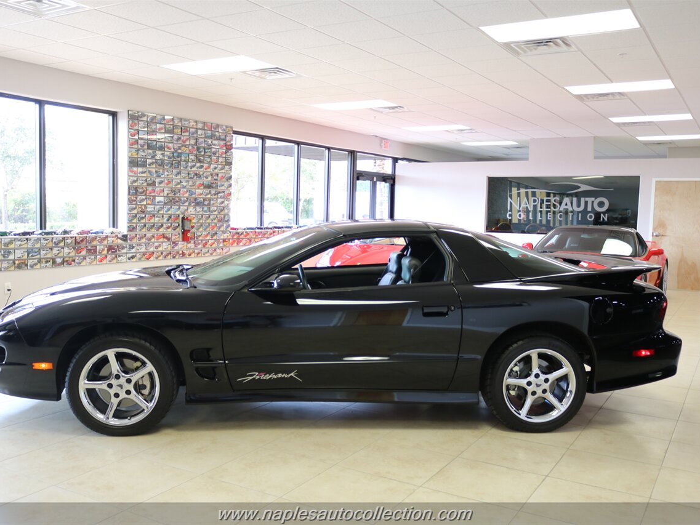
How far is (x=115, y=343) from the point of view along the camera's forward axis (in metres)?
3.26

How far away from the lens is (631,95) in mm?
8282

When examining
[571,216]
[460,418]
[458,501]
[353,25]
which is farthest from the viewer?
[571,216]

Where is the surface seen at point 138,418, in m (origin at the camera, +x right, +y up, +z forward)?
(-1.14, -0.84, 3.33)

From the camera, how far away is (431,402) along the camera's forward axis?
3470 mm

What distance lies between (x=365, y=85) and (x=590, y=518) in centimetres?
650

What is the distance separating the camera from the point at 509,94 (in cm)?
835

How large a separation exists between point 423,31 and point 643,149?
12369mm

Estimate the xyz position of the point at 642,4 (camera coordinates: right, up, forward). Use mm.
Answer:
(2174, 1923, 4640)

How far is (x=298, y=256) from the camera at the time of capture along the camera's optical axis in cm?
348

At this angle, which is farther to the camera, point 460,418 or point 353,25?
point 353,25

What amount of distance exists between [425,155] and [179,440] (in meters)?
14.0

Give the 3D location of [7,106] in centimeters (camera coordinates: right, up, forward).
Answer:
(-399, 182, 718)

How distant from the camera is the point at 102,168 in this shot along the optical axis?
8.36 meters

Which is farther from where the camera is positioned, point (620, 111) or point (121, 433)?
point (620, 111)

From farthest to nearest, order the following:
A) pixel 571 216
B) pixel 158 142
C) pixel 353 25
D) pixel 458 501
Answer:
pixel 571 216 > pixel 158 142 > pixel 353 25 > pixel 458 501

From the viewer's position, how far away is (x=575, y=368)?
11.6ft

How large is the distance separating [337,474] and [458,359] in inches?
38.0

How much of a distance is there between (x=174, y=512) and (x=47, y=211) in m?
6.24

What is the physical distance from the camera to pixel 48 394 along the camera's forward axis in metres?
3.26

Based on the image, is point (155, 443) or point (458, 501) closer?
point (458, 501)

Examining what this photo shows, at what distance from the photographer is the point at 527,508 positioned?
104 inches

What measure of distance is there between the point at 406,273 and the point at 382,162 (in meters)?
11.6
